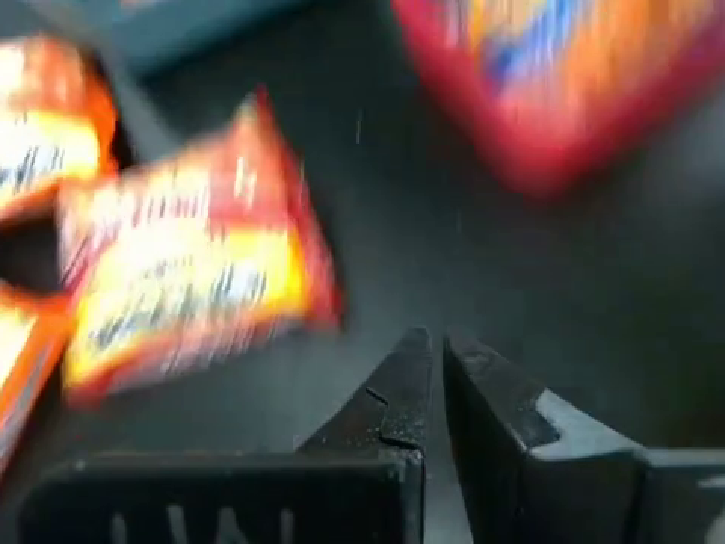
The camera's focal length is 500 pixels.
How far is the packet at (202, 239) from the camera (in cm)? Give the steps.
True span: about 11.6 cm
Opposite edges: (67, 284), (308, 205)
Apparent span = sqrt((308 - 67)^2 + (284 - 205)^2) = 254 px
Distance from the camera = focal length * true span / apparent span = 500 * 11.6 / 254 = 22.8 cm
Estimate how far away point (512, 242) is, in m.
0.24
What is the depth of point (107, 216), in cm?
22.1
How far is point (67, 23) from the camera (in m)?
0.26
